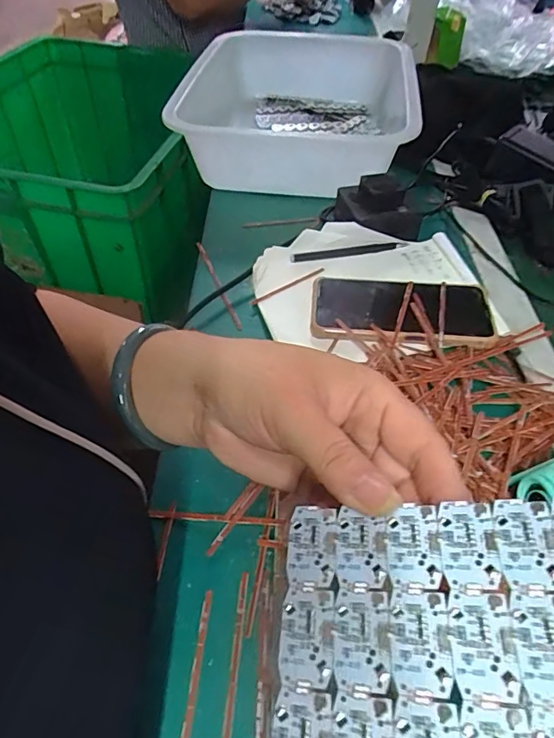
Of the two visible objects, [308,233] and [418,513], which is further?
[308,233]

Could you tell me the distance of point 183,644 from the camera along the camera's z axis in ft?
0.928

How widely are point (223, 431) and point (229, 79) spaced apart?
0.743 metres

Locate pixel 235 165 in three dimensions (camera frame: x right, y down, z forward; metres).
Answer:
(-0.050, -0.248, 0.602)

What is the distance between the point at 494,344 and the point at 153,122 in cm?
116.2

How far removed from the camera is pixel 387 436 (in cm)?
20.9

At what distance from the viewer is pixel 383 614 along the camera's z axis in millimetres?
160

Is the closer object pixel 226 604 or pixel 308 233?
pixel 226 604

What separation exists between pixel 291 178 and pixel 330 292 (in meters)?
0.193

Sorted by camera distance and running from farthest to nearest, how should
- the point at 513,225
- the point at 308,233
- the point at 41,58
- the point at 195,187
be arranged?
the point at 41,58 > the point at 195,187 > the point at 513,225 > the point at 308,233

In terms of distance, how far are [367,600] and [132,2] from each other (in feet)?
4.887

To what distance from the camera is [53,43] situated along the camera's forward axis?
115.6 cm

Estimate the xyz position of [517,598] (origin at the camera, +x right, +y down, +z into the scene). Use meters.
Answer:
(0.074, 0.070, 0.151)

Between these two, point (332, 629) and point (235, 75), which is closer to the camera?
point (332, 629)

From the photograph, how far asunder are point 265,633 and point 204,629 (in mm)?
36

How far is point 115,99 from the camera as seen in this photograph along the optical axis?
1260mm

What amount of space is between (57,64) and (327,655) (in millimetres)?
1455

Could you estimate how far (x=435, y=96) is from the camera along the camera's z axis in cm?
71.1

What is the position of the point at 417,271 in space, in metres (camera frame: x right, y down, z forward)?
(0.144, -0.100, 0.507)

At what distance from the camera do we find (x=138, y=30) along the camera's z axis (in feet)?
4.184

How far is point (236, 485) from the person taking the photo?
0.349 meters

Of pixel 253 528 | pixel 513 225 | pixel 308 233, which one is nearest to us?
pixel 253 528

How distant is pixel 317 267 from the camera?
512mm
